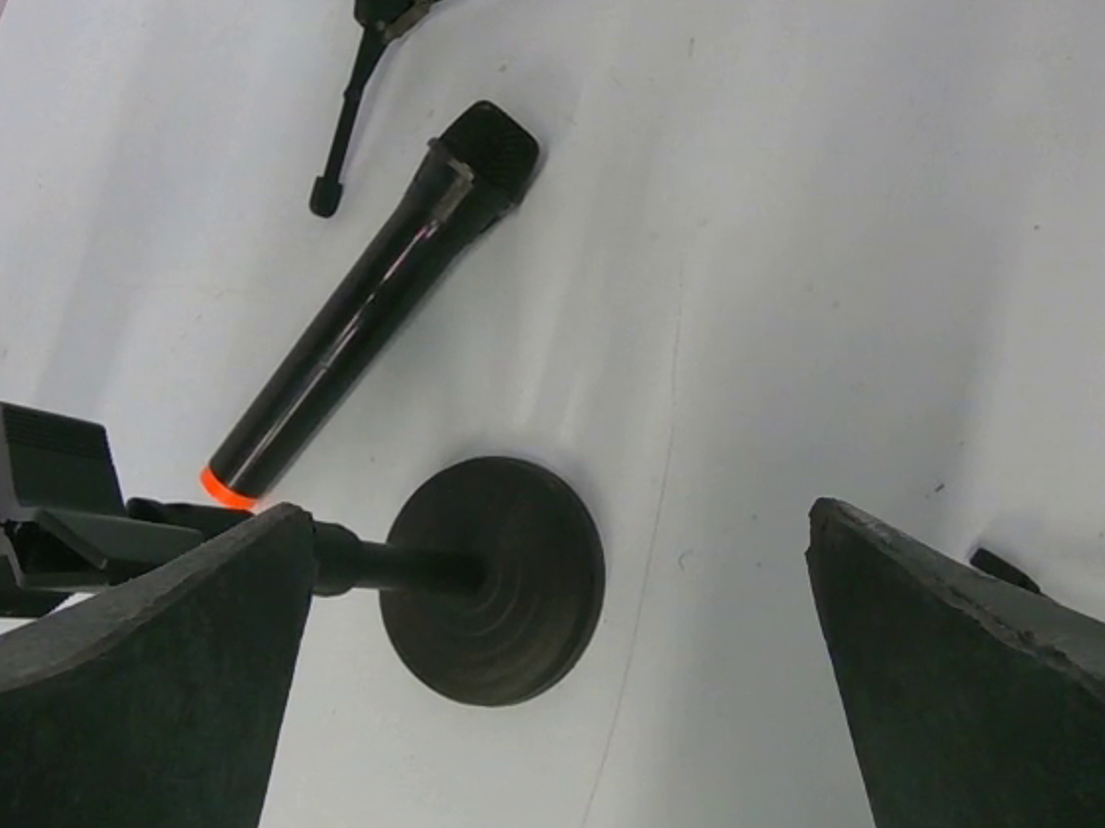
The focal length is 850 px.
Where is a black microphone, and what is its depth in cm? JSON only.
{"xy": [472, 179], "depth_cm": 39.1}
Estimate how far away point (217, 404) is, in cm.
48.6
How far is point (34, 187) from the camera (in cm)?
61.8
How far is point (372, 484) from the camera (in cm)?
42.6
